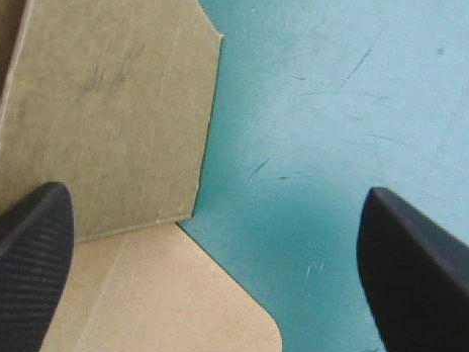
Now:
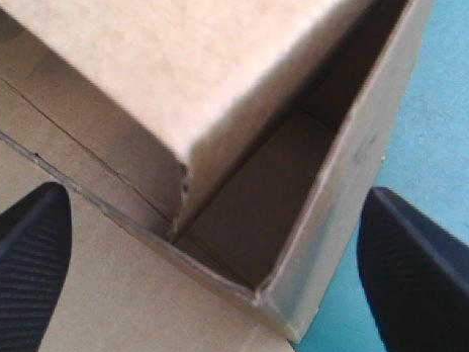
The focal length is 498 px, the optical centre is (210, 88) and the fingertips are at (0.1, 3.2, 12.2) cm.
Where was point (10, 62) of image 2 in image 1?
out of view
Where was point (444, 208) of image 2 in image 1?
[281, 68]
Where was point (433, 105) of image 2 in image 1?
out of view
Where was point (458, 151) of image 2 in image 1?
[287, 13]
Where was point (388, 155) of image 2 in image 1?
[227, 32]
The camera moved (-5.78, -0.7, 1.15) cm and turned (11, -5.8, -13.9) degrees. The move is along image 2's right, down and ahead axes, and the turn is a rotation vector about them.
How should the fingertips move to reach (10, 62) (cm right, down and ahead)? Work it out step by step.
Match in image 1: out of view, so can't triangulate
Estimated depth ~ 34.7 cm
Right of the camera = (x - centre x) * depth / focal length = (10 - 210) * 34.7 / 498 = -13.9 cm
Down from the camera = (y - centre y) * depth / focal length = (62 - 88) * 34.7 / 498 = -1.8 cm
Offset = (right, down, depth) - fingertips = (-13.9, -1.8, 34.7) - (0.1, 3.2, 12.2) = (-14.0, -5.0, 22.5) cm
Is that point where the fingertips would close? no
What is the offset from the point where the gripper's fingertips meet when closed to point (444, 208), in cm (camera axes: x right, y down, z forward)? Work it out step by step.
Match in image 1: (281, 68)
Lens distortion: small
Without the rotation = (281, 68) rotated by (-11, 5.8, 13.9) degrees = (325, 189)
Disparity in x = 325 - 444 = -119 px
Pixels from centre = 325 - 210 = 115 px
Depth = (focal length * move right - pixels from centre * move ahead) / disparity = (498 * (-5.78) - 115 * 1.15) / (-119) = (-2878.44 - 132.25) / (-119) = -3010.69 / (-119) = 25.3 cm
Right of the camera = (x - centre x) * depth / focal length = (444 - 210) * 25.3 / 498 = 11.9 cm
Down from the camera = (y - centre y) * depth / focal length = (208 - 88) * 25.3 / 498 = 6.1 cm
Offset = (right, down, depth) - fingertips = (11.9, 6.1, 25.3) - (0.1, 3.2, 12.2) = (11.8, 2.9, 13.1) cm
Is that point where the fingertips would close? no
